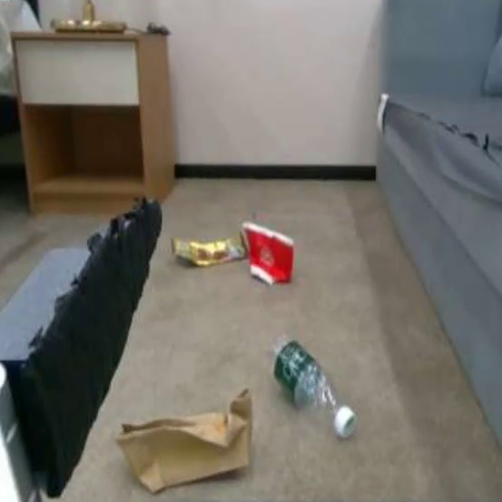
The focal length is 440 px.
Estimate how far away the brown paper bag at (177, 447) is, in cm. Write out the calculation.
Actual size ≈ 16.8 cm
Opposite edges: (128, 461), (250, 427)
Apparent size = √((250 - 128)² + (461 - 427)²) = 127 px
Depth = focal length · actual size / apparent size = 440 · 16.8 / 127 = 58.2 cm
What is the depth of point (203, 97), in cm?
178.3
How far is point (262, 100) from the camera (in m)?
1.789
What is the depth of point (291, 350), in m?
0.745
